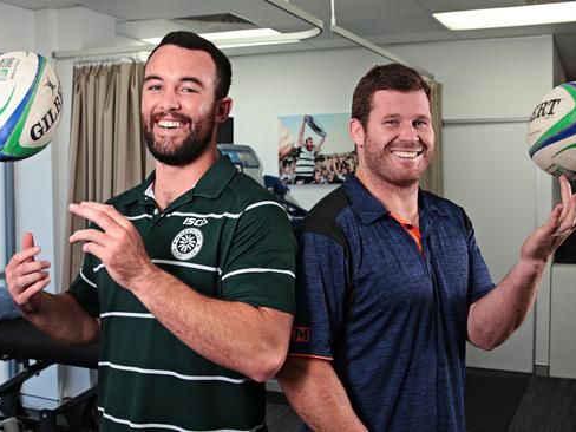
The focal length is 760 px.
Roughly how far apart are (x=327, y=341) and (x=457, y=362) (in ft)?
1.08

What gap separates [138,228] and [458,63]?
5012 millimetres

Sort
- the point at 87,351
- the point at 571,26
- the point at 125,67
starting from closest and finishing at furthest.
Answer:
the point at 87,351 < the point at 125,67 < the point at 571,26

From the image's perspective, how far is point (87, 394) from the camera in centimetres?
416

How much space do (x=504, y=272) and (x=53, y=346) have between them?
12.7 feet

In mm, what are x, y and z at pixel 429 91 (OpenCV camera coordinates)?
(325, -287, 1756)

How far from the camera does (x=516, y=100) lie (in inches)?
236

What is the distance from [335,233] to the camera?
5.23ft

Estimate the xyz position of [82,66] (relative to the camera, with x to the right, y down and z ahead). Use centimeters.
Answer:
(-122, -89, 456)

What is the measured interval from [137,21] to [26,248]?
13.5 ft

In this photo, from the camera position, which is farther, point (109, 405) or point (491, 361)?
point (491, 361)

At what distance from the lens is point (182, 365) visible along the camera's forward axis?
142 centimetres

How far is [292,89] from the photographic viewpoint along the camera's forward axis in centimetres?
659

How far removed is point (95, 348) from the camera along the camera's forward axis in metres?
3.39

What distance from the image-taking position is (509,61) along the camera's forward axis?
6.01m

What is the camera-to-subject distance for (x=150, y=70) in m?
1.51

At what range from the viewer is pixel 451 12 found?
5043 millimetres

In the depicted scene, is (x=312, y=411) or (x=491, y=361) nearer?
(x=312, y=411)

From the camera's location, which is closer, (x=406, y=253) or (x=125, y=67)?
(x=406, y=253)

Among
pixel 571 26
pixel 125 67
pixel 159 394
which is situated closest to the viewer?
pixel 159 394

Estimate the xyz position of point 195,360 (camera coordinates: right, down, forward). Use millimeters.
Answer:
(-171, 267, 1414)

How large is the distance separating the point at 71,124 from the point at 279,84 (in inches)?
95.8
